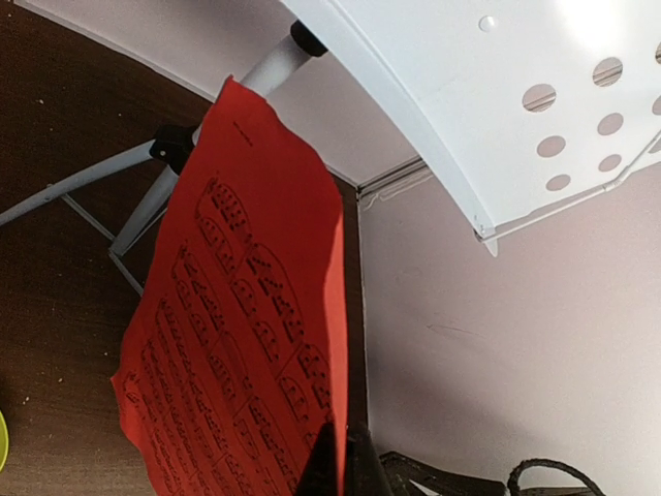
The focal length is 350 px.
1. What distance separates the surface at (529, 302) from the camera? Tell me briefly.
Roughly 612 mm.
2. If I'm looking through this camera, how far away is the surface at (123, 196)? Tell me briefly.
Close to 444 mm.
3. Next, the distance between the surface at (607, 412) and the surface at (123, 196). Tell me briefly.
Somewhere around 865 mm.
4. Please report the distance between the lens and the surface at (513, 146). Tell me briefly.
It's about 177 mm away.
